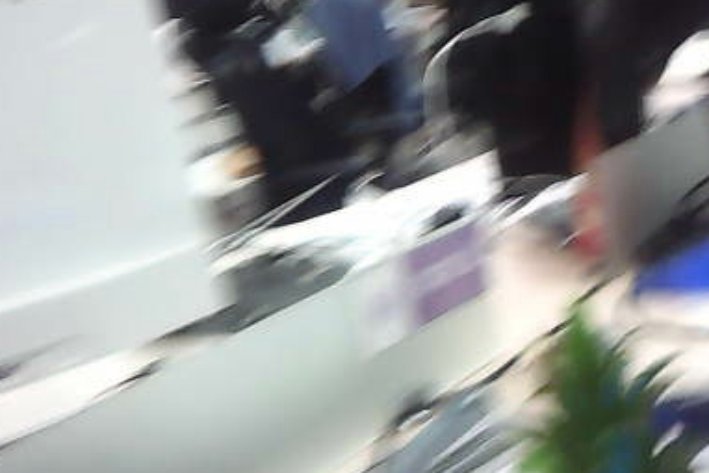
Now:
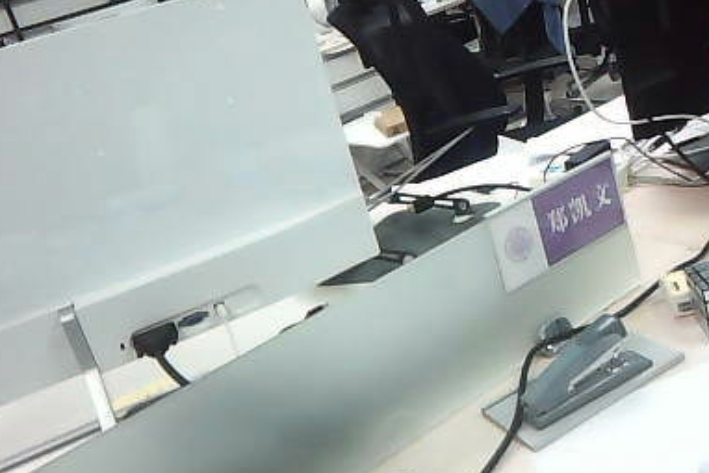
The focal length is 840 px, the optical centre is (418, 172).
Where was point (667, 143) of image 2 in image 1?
[532, 203]
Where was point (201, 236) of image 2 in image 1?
[20, 277]
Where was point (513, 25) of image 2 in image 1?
[363, 82]
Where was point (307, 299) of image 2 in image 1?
[136, 357]
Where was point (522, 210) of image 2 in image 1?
[394, 265]
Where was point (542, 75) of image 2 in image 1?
[386, 136]
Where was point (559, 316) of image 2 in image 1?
[423, 382]
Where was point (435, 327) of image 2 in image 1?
[292, 392]
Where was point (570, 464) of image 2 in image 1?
out of view
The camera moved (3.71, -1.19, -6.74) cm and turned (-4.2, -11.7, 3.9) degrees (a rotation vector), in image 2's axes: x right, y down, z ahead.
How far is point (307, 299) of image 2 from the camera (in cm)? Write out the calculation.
Match in image 1: (136, 357)
Lens distortion: small
Corrected for the turn = (136, 357) rotated by (4.2, 11.7, -3.9) degrees = (330, 299)
Shift in x = 330 - 307 = 23 px
Pixels from centre = 330 - 418 = -88 px
Depth = (focal length · move right - pixels from centre · move ahead) / shift = (840 · 3.71 - (-88) · (-6.74)) / 23 = (3116.4 - 593.12) / 23 = 2523.28 / 23 = 109.7 cm
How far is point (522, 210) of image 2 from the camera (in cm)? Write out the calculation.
Match in image 1: (394, 265)
Lens distortion: small
Corrected for the turn = (394, 265) rotated by (4.2, 11.7, -3.9) degrees = (571, 199)
Shift in x = 571 - 522 = 49 px
Pixels from centre = 571 - 418 = 153 px
Depth = (focal length · move right - pixels from centre · move ahead) / shift = (840 · 3.71 - 153 · (-6.74)) / 49 = (3116.4 - (-1031.22)) / 49 = 4147.62 / 49 = 84.6 cm
